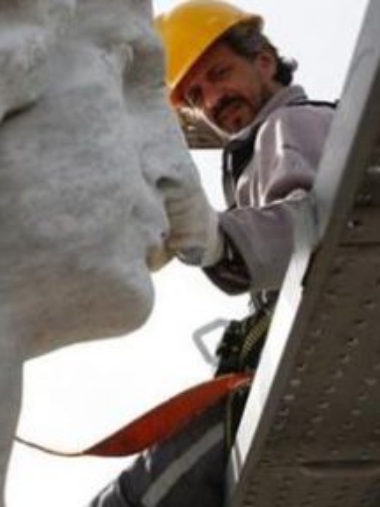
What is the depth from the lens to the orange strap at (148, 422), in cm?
209.0
